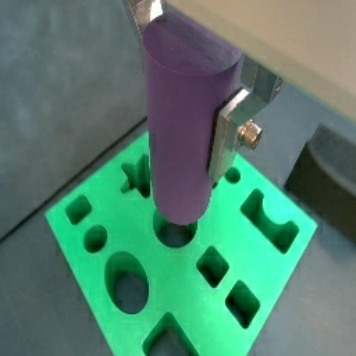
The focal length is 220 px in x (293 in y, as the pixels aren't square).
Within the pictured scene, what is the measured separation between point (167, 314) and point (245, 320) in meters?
0.096

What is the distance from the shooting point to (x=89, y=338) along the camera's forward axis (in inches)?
9.52

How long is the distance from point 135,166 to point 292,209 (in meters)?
0.206

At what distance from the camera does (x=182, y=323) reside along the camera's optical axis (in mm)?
206

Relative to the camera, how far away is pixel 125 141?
38.3 cm

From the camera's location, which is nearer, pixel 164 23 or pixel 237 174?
pixel 164 23

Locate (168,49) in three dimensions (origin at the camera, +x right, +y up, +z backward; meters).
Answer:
(-0.002, 0.047, -0.103)

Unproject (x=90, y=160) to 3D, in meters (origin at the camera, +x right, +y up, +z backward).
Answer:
(-0.135, 0.023, -0.354)

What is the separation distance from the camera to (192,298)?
0.710ft

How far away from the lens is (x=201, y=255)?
23.8 cm

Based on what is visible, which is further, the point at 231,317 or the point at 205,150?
the point at 231,317

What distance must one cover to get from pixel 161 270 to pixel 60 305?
0.436ft

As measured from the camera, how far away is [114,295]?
259 millimetres

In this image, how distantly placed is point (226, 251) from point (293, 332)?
109mm

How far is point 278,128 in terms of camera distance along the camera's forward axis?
41.0 cm

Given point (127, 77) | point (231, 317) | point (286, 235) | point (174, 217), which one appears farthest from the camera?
point (127, 77)

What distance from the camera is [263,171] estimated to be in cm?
36.0
